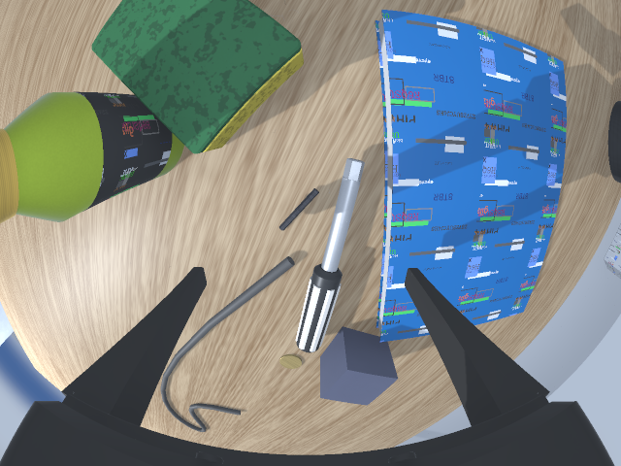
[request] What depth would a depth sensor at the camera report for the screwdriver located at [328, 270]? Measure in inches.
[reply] That's 5.6 inches.
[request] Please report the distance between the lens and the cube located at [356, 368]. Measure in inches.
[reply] Approximately 5.7 inches.
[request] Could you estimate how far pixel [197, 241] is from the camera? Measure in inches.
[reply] Approximately 6.0 inches.
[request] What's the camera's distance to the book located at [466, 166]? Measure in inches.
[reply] The depth is 4.5 inches.
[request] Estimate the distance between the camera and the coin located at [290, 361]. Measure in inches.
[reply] Maybe 7.6 inches.
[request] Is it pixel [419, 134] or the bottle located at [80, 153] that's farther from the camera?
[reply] Probably pixel [419, 134].
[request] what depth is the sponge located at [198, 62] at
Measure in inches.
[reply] I'd say 3.2 inches.
